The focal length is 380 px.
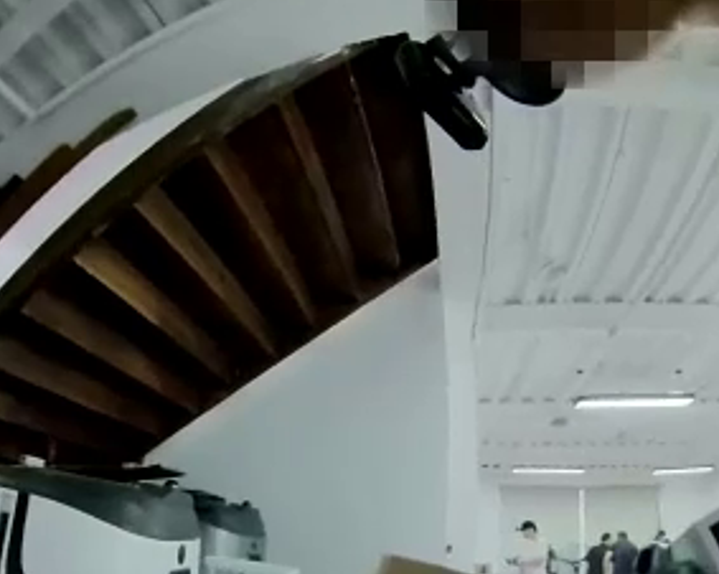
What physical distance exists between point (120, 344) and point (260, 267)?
702 millimetres

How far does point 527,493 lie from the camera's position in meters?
4.497

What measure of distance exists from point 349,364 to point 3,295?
1615mm

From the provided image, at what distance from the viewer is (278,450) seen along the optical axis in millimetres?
1774

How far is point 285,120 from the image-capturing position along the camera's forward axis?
1284 mm

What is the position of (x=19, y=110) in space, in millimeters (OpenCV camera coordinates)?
(-1201, -800, 1141)

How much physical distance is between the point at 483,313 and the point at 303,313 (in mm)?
1155

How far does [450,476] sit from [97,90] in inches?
83.39

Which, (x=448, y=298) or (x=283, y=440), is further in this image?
(x=448, y=298)

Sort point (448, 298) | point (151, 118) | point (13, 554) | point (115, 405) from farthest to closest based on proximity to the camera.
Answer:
point (448, 298)
point (115, 405)
point (151, 118)
point (13, 554)

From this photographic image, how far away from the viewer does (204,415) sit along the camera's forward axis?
1.943m

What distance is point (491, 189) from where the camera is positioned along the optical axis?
1.682m

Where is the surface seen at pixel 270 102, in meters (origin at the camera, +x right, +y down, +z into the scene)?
(-0.245, -0.579, 1.192)

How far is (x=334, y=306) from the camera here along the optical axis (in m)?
2.151

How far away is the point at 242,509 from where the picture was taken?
1.277 m

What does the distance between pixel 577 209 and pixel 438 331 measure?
95.8cm

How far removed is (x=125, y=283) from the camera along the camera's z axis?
1.274m

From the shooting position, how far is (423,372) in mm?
1966

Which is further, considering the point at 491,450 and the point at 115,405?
the point at 491,450

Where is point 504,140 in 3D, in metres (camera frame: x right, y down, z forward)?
(0.551, -0.566, 1.531)

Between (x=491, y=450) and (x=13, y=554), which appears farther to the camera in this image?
(x=491, y=450)

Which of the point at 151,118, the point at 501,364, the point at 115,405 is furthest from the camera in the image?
the point at 501,364

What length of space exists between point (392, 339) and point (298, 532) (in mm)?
1114
